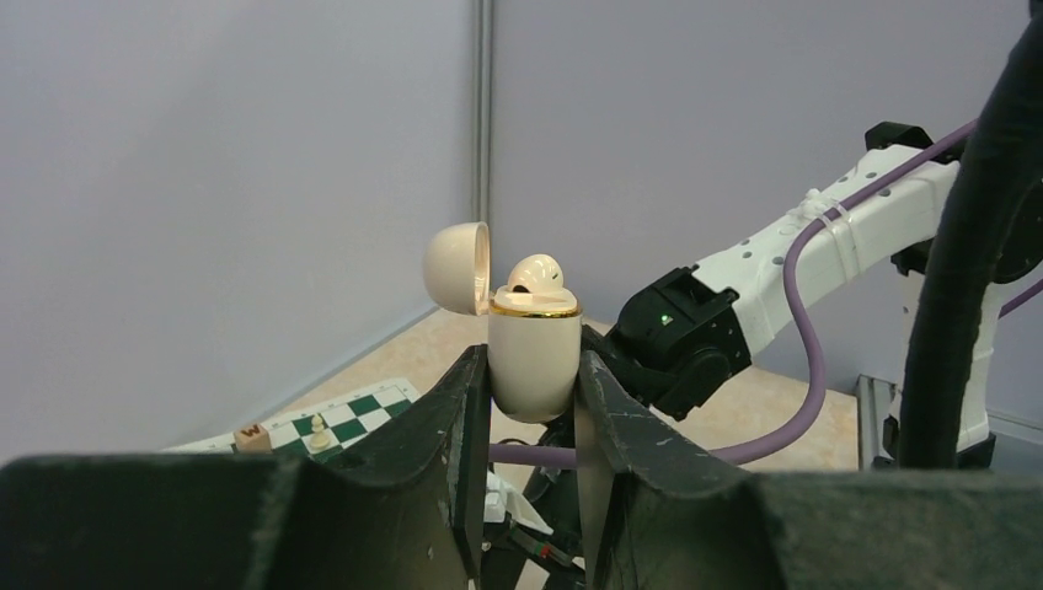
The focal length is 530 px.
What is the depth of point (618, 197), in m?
0.948
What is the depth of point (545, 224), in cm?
104.0
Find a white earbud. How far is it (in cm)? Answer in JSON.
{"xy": [538, 277], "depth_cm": 12.4}
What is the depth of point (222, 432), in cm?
68.8
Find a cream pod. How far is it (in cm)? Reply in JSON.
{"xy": [534, 310], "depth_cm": 11.7}
